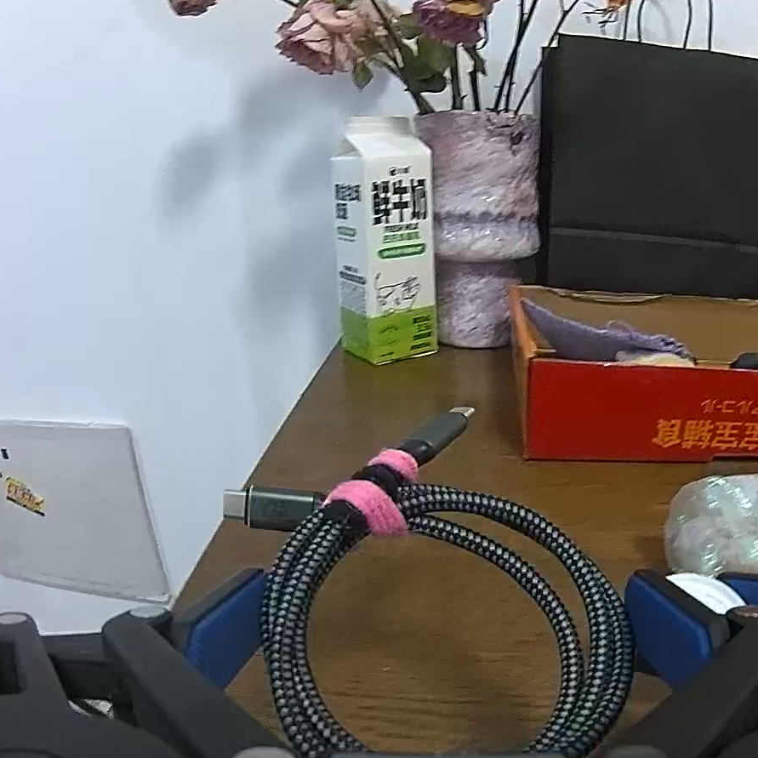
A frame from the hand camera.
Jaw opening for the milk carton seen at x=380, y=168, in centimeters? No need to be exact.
Around 9 cm
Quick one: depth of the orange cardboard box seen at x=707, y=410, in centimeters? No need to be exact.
Around 40 cm
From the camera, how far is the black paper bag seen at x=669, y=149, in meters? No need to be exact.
Around 0.56 m
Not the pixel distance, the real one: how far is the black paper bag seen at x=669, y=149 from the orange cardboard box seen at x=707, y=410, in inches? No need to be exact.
Around 12 in
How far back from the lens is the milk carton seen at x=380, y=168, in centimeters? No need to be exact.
Around 53 cm
